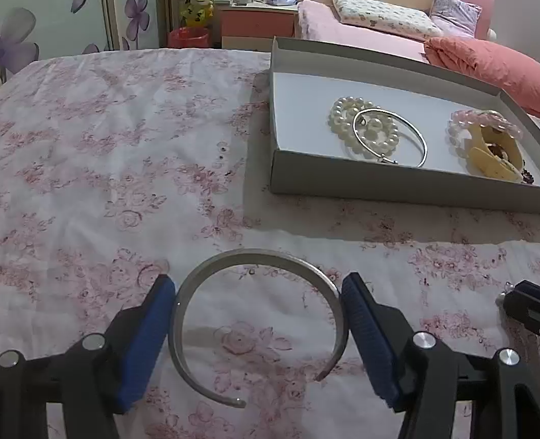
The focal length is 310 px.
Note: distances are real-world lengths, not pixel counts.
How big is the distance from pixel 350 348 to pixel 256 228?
0.278ft

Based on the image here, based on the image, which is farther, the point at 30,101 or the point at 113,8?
the point at 113,8

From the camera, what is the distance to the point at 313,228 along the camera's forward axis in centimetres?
18.5

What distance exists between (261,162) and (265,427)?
166 millimetres

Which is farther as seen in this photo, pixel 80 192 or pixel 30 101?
pixel 30 101

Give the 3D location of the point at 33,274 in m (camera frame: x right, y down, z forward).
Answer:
(-0.137, 0.034, 0.142)

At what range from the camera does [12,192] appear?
0.18m

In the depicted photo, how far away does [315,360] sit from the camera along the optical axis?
0.14 metres

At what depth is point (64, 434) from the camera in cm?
9.4

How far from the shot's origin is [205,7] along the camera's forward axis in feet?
5.17

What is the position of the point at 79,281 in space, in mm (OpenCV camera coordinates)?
(-103, 35, 146)

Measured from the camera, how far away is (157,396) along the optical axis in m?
0.12

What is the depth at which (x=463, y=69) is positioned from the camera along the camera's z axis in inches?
39.13

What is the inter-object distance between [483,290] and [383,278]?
0.07 meters

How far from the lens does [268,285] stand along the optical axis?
159 mm

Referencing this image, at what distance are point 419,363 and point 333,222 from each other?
127 millimetres

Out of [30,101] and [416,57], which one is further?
[416,57]

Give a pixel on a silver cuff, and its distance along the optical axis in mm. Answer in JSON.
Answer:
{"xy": [259, 323], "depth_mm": 145}
